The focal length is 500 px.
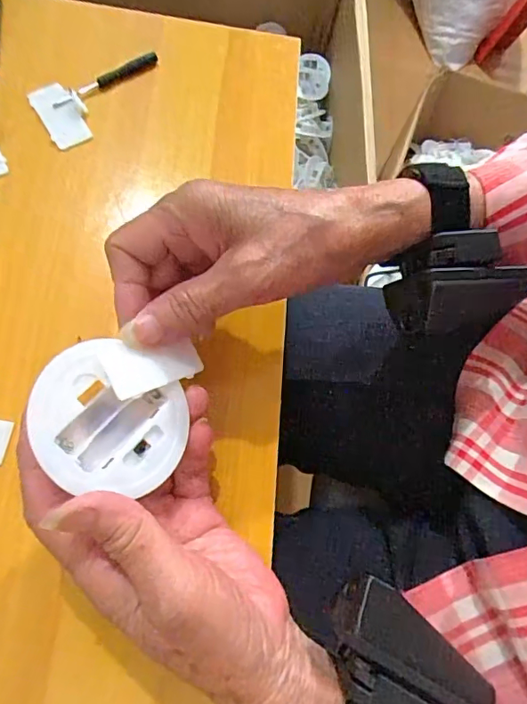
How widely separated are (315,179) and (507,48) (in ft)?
2.204

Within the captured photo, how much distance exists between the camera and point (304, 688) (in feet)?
0.671

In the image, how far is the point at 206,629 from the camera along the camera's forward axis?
0.187m

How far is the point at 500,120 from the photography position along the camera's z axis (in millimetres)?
822

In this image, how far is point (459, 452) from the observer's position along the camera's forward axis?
0.289m

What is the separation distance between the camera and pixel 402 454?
1.124 ft

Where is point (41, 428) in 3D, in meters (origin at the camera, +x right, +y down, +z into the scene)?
(-0.086, 0.029, 0.193)

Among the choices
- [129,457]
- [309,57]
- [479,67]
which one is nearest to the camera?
[129,457]

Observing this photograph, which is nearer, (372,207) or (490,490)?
(372,207)

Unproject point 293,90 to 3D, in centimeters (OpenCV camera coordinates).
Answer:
(2.3, -20.0, 38.4)

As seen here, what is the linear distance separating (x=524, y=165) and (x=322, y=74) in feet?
2.090

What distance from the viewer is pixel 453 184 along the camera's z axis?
0.231 m

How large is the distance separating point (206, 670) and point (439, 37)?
1185mm

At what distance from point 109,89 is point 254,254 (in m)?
0.204

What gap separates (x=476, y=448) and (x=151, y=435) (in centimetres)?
18.4

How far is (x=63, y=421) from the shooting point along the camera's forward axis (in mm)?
199

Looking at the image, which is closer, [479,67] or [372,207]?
[372,207]

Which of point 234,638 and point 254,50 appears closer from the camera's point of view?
point 234,638

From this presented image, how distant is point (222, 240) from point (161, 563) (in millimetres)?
133

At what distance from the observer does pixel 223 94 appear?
37.5 centimetres

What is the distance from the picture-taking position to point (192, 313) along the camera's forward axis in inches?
8.61

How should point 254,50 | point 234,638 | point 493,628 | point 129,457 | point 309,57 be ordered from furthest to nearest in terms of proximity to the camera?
1. point 309,57
2. point 254,50
3. point 493,628
4. point 129,457
5. point 234,638

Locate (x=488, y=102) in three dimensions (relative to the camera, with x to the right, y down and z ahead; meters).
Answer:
(0.354, -0.391, 0.787)
